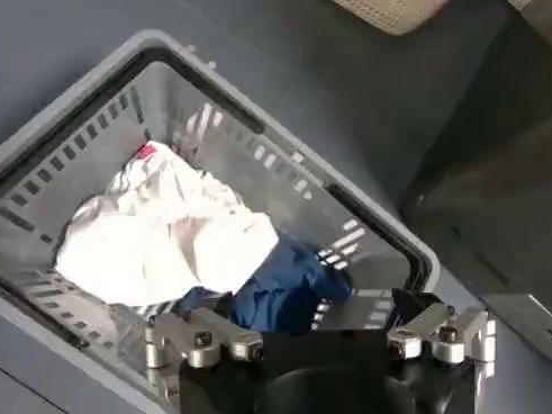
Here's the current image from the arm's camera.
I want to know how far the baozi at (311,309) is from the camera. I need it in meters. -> can't see any baozi
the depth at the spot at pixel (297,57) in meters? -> 0.758
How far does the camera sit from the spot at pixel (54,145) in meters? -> 0.388
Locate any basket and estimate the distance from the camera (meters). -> (277,146), 0.442 meters
